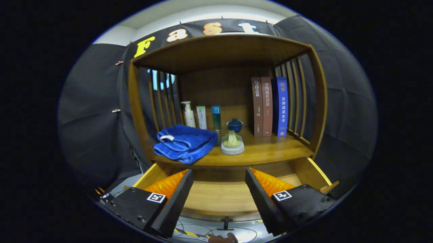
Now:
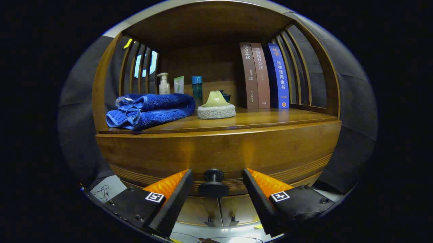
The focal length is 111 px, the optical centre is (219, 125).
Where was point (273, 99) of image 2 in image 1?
[274, 129]
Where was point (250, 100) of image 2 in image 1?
[256, 131]
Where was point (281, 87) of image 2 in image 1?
[282, 120]
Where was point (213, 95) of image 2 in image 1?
[230, 138]
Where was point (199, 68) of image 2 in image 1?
[215, 92]
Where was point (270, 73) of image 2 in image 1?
[274, 106]
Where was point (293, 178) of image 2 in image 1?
hidden
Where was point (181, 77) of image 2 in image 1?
[203, 107]
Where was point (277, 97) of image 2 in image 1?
[278, 128]
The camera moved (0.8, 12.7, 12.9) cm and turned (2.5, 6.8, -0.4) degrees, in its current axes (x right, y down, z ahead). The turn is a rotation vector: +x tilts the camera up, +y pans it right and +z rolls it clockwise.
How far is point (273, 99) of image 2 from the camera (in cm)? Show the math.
Match in image 1: (274, 129)
Lens distortion: too large to triangulate
Depth ~ 31.0 cm
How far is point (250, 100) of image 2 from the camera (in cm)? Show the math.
Match in image 1: (256, 131)
Lens distortion: too large to triangulate
Depth ~ 30.6 cm
